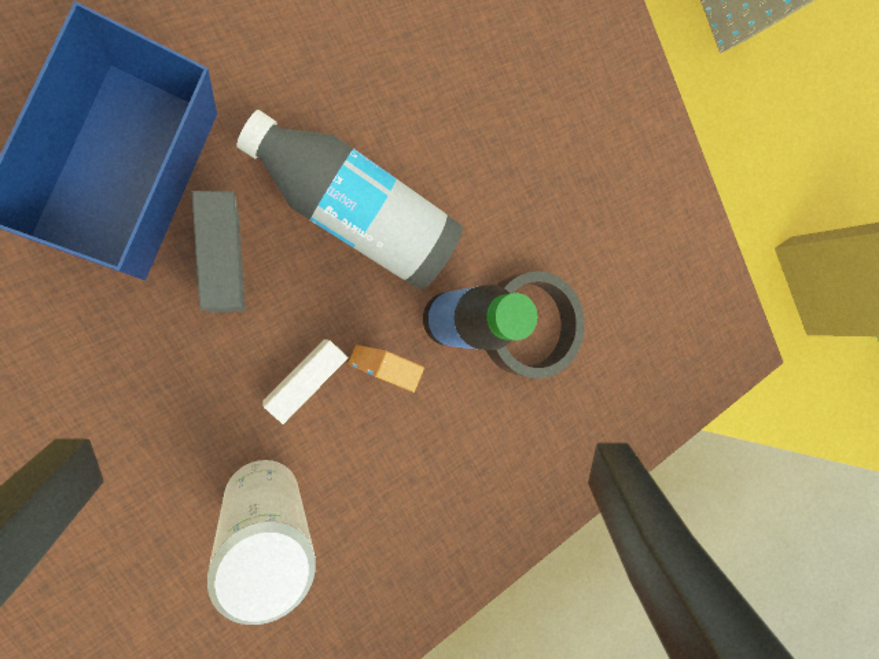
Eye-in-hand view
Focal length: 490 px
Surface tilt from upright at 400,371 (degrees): 90 degrees
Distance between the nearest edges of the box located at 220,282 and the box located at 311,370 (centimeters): 5.7 centimeters
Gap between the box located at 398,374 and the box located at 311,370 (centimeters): 0.8 centimeters
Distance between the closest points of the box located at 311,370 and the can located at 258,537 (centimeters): 3.3 centimeters
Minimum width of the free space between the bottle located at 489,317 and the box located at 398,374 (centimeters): 4.1 centimeters
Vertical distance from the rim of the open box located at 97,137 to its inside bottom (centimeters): 6.8 centimeters
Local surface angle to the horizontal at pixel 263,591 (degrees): 0 degrees
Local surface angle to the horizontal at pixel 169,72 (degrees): 90 degrees
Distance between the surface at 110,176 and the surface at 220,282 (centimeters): 13.8 centimeters
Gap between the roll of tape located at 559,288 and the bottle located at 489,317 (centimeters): 0.7 centimeters
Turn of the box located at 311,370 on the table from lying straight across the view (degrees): 45 degrees
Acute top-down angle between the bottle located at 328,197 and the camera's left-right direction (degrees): 30 degrees
